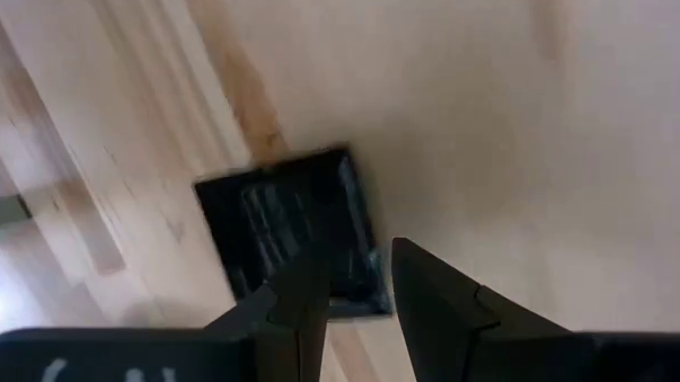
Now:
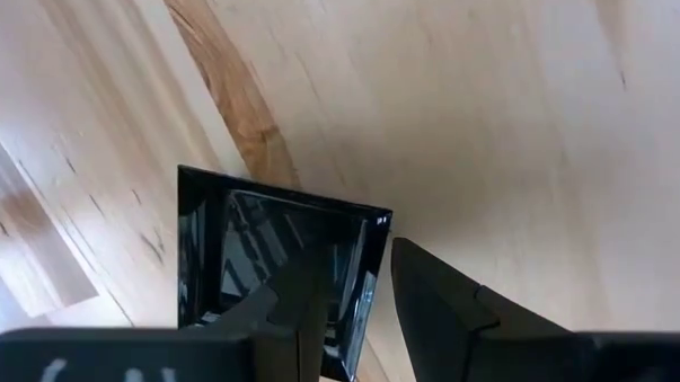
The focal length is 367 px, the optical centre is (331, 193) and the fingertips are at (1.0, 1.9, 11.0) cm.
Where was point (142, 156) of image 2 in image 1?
[170, 151]
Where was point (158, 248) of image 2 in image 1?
[178, 229]
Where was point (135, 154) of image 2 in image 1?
[165, 150]
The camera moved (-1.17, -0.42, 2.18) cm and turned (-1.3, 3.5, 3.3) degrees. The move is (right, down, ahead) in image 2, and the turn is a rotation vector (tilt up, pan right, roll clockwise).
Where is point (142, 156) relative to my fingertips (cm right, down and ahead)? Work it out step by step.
Match in image 1: (170, 151)
Lens distortion: small
With the camera's turn undone = (170, 151) rotated by (1.3, -3.5, -3.3) degrees = (140, 151)
Shift in y = 151 − 156 = -5 px, too small to triangulate
Depth ≈ 12.4 cm
Right of the camera = (x − centre x) × depth ÷ focal length = (142 − 331) × 12.4 ÷ 367 = -6.4 cm
Down from the camera = (y − centre y) × depth ÷ focal length = (156 − 193) × 12.4 ÷ 367 = -1.3 cm
From the fingertips = (right, down, depth) − fingertips = (-6.4, -1.3, 12.4) − (1.0, 1.9, 11.0) = (-7.4, -3.2, 1.4) cm
Would the fingertips close on that exact spot? no
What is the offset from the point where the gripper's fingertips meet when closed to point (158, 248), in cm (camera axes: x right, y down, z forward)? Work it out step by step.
Match in image 1: (178, 229)
Lens distortion: small
With the camera's turn undone = (178, 229) rotated by (1.3, -3.5, -3.3) degrees = (154, 231)
Shift in y = 231 − 248 = -17 px
Pixels from centre = 231 − 193 = 38 px
Depth = (focal length × move down − pixels from centre × move ahead) ÷ shift = (367 × (-0.42) − 38 × 2.18) ÷ (-17) = (-154.14 − 82.84) ÷ (-17) = -236.98 ÷ (-17) = 13.9 cm
Right of the camera = (x − centre x) × depth ÷ focal length = (158 − 331) × 13.9 ÷ 367 = -6.6 cm
Down from the camera = (y − centre y) × depth ÷ focal length = (248 − 193) × 13.9 ÷ 367 = 2.1 cm
From the fingertips = (right, down, depth) − fingertips = (-6.6, 2.1, 13.9) − (1.0, 1.9, 11.0) = (-7.6, 0.2, 2.9) cm
Would the fingertips close on that exact spot? no
